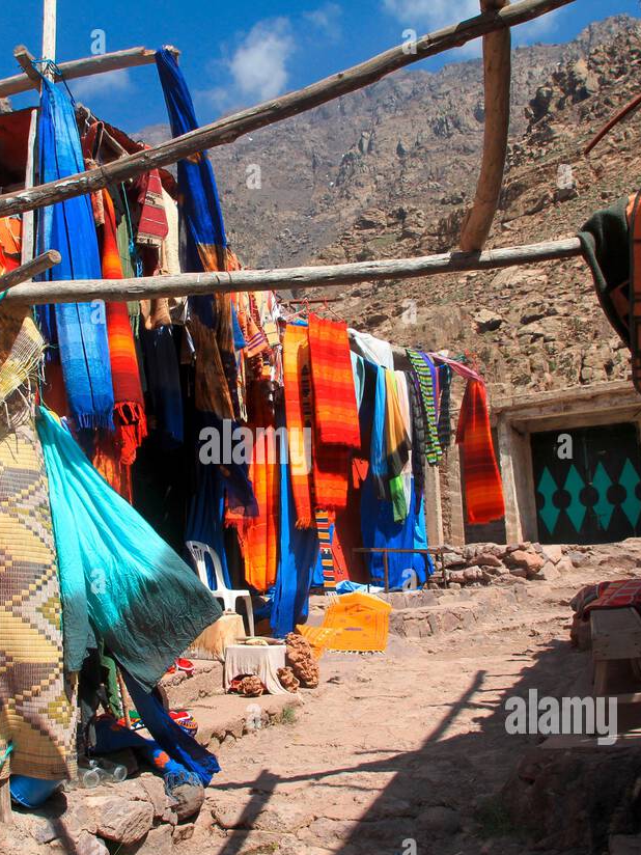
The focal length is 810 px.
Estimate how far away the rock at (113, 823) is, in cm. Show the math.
Edges: (72, 811), (153, 825)
Actual size ~ 41.0 cm
Size in the image = sqrt((153 - 72)**2 + (825 - 811)**2) = 82 px
Distance = focal length * actual size / size in the image = 810 * 41.0 / 82 = 405.0 cm
